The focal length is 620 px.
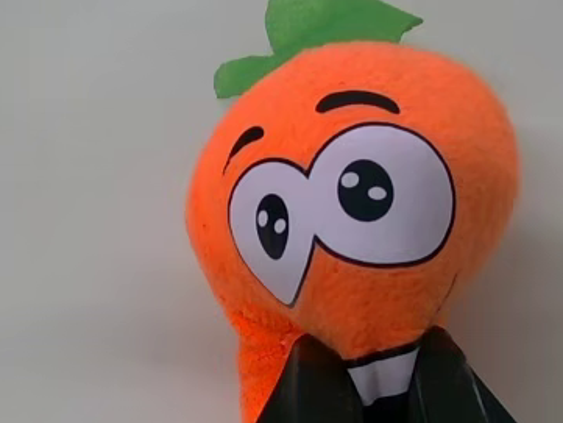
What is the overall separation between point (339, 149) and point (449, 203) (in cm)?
1.6

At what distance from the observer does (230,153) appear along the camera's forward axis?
9.3 cm

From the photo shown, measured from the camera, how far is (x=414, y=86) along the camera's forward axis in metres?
0.088

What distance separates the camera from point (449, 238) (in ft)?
0.265

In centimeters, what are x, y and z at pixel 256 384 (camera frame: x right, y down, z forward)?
(-0.4, 2.7, 9.6)

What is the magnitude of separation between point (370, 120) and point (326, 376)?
3.4cm

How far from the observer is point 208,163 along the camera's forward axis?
96 mm

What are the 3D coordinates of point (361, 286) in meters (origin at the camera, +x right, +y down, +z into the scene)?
(0.010, 0.010, 0.079)

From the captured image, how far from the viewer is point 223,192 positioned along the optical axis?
9.1 cm

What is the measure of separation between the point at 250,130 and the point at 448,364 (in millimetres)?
44

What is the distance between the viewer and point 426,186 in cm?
8.0

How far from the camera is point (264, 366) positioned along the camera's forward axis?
95mm

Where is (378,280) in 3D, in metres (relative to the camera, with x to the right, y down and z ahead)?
(0.012, 0.009, 0.078)

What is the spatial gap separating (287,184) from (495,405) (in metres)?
0.039

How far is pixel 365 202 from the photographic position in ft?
0.263

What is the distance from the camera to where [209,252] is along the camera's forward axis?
9.3 centimetres
